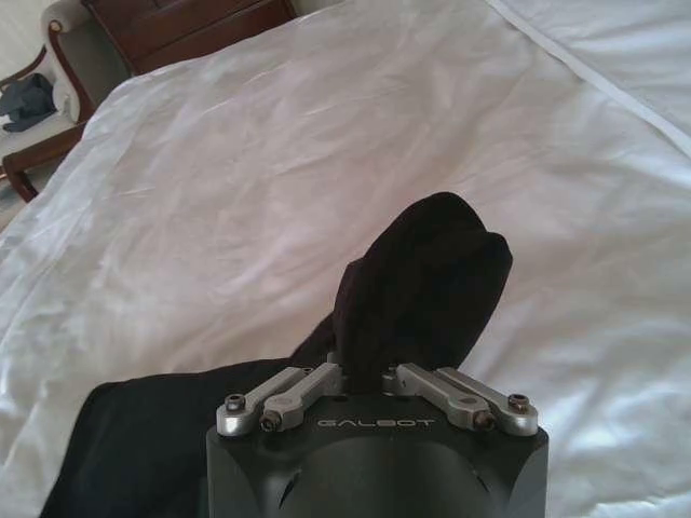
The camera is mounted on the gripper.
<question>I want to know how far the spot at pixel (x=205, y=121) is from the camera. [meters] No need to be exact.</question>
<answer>0.92 m.</answer>
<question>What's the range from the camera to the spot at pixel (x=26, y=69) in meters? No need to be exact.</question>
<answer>3.05 m.</answer>
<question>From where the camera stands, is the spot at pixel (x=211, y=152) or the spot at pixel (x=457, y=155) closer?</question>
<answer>The spot at pixel (x=457, y=155).</answer>
